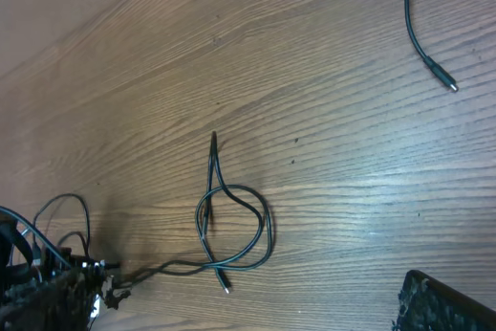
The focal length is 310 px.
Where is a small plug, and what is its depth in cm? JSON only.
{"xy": [440, 72], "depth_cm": 29.2}
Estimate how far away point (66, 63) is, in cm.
63.6
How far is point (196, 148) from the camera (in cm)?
44.1
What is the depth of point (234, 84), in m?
0.416
